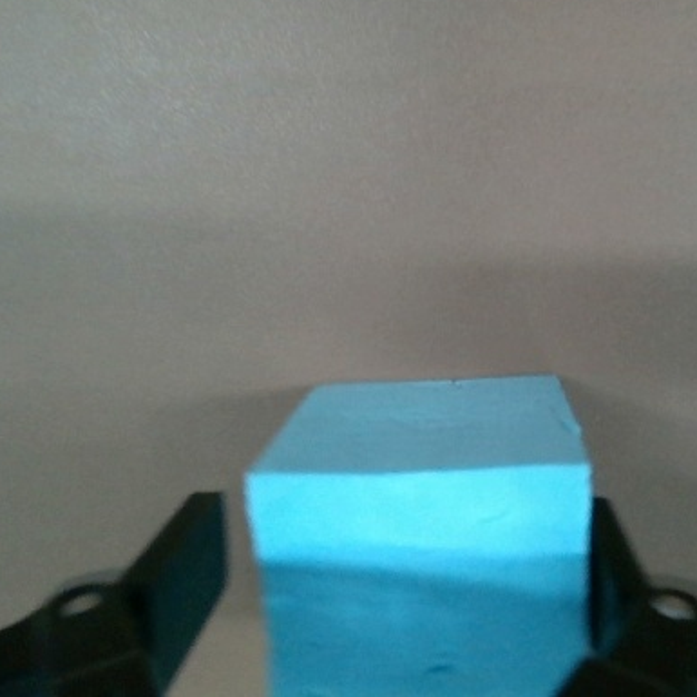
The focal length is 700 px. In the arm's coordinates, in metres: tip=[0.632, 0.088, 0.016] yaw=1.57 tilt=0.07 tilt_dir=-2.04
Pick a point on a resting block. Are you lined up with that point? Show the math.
Resting block: pixel (420, 511)
Going straight down, the gripper lands at: (405, 520)
Gap right in the image ~ 0.007 m
Gap up in the image ~ 0.018 m
Image right, in the arm's axes = (cos(yaw), sin(yaw)) = (cos(1.57), sin(1.57)) = (0.001, 1.000)
Image up, in the arm's axes = (-sin(yaw), cos(yaw)) = (-1.000, 0.001)
Move = gap right * image right + gap up * image up = 0.007 * (0.001, 1.000) + 0.018 * (-1.000, 0.001) = (-0.018, 0.007) m
Target = tip + move = (0.632, 0.088) + (-0.018, 0.007) = (0.614, 0.095) m
Length of the move = sqrt((-0.018)**2 + 0.007**2) = 0.019 m
Lined up (within 0.02 m)? 0.019 < 0.02, so yes
